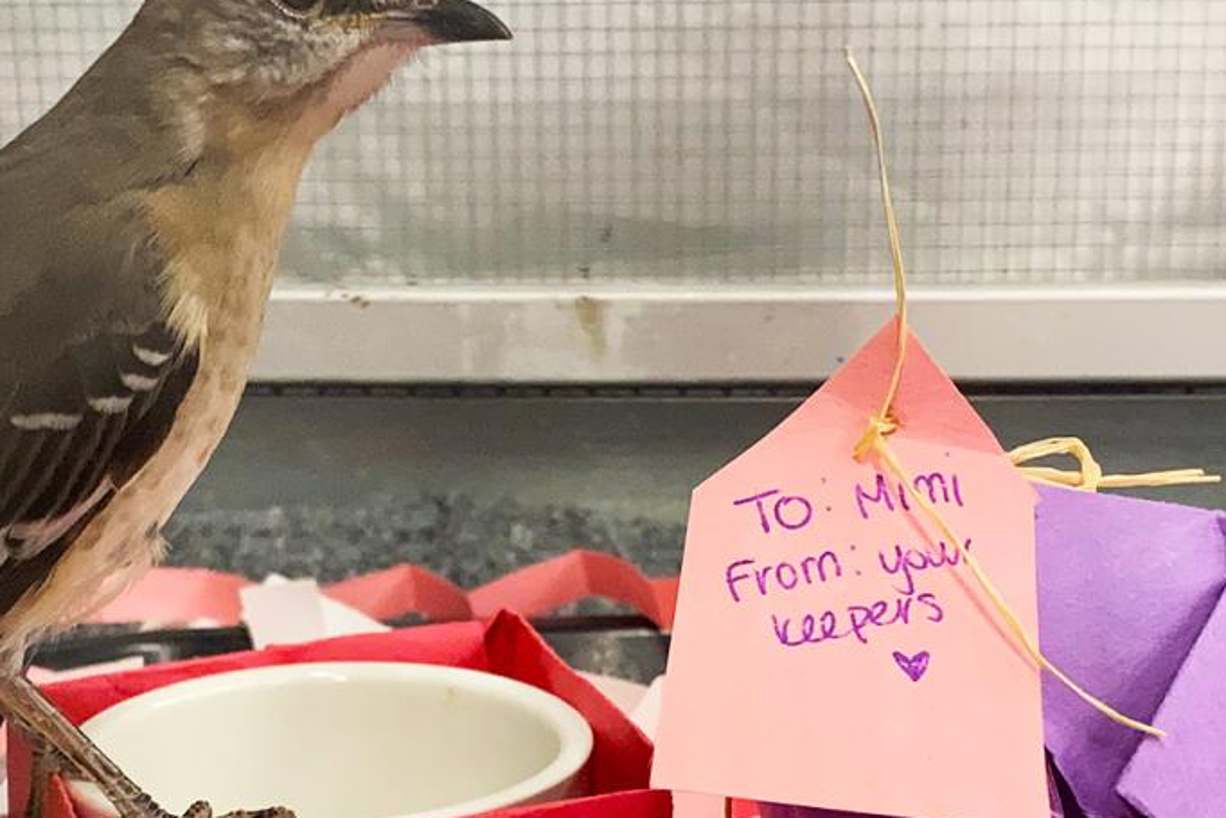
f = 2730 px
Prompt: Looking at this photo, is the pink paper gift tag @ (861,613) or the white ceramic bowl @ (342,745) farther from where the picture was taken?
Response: The white ceramic bowl.

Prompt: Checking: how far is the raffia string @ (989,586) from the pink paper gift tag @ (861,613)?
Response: 1.8 centimetres.

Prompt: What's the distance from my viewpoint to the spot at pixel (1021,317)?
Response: 64.0 centimetres.

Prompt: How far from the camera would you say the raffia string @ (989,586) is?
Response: 36.1 centimetres.

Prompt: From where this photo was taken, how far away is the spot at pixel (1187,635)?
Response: 37.2 centimetres.

